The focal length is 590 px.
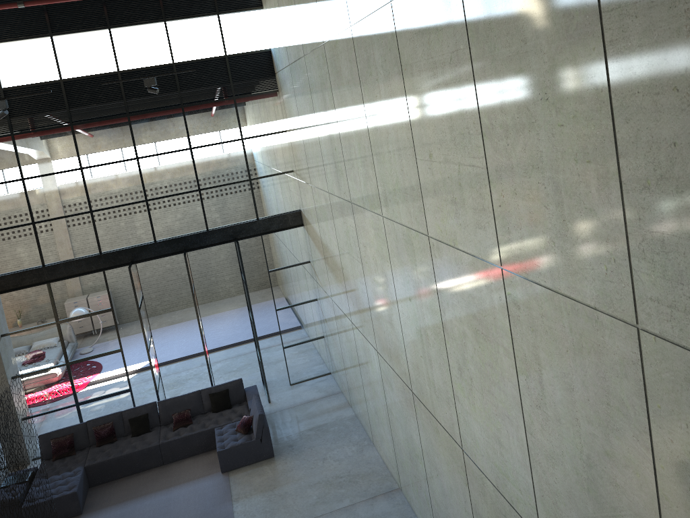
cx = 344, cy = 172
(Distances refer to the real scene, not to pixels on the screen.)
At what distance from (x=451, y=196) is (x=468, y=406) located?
2.14 metres

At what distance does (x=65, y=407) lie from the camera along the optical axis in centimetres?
1203

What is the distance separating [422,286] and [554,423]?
2.30 metres

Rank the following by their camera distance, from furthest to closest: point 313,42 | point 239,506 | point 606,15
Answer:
point 239,506 → point 313,42 → point 606,15

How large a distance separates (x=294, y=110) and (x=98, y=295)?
554cm

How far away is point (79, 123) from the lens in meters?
11.7

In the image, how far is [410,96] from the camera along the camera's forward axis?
18.3 ft

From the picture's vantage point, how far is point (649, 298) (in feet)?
9.89

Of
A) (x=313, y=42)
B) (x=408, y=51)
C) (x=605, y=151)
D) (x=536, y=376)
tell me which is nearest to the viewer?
(x=605, y=151)

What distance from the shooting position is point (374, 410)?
977cm

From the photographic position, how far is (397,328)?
7.51m

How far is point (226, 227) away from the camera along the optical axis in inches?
493

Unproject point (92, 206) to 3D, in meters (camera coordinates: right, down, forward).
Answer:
(-5.09, 0.67, 11.92)

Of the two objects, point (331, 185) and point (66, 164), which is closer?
point (331, 185)

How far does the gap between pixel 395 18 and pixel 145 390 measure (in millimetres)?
12225

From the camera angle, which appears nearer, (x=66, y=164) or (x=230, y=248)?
(x=66, y=164)

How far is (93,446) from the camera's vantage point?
1119 centimetres

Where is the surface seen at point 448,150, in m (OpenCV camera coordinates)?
(0.87, -0.18, 5.00)

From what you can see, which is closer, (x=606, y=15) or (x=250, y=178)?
(x=606, y=15)

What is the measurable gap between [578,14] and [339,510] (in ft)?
27.5

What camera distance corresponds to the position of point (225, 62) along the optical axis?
12.4 m

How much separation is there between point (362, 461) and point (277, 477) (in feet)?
4.77

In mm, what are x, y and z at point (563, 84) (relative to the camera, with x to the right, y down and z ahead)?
(1235, -496, 3341)
